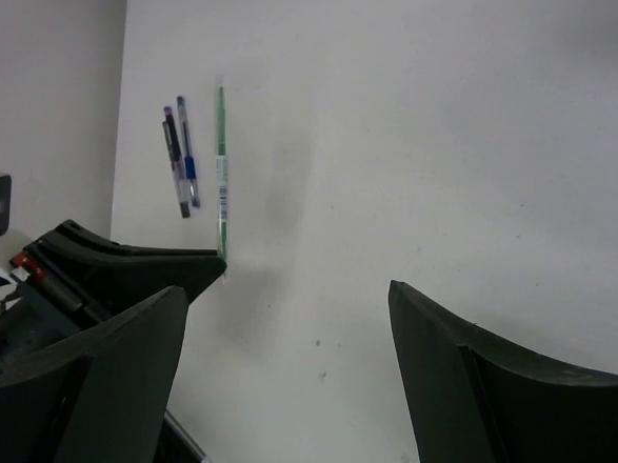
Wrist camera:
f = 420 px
the surface at (36, 183) to the surface at (473, 334) straight line (cm) ... 77.5
closest to lens, the surface at (234, 9) or the surface at (473, 334) ... surface at (473, 334)
the surface at (36, 183) to the surface at (562, 33) depth separation (cm) ... 46.3
foreground pick, the surface at (245, 218) vs the surface at (446, 425) ... surface at (446, 425)
direct distance the surface at (245, 218)–the surface at (12, 68) (cm) ... 51.5
camera depth of the surface at (12, 68) (cm) ... 64.1
